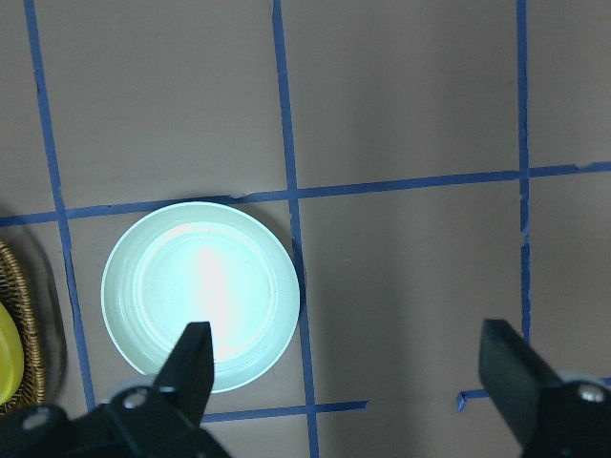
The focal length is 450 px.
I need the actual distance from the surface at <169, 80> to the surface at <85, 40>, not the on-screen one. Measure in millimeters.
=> Close to 89 millimetres.
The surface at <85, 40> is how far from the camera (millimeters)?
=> Somewhere near 435 millimetres.
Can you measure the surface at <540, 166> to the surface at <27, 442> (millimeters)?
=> They're about 484 millimetres apart.
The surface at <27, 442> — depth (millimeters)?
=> Depth: 86 millimetres.
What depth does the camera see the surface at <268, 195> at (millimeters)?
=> I'd say 458 millimetres.
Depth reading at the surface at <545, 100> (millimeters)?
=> The surface at <545, 100> sits about 451 millimetres away.
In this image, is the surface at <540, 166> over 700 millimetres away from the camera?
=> No.
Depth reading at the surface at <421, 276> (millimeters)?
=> That's 472 millimetres.
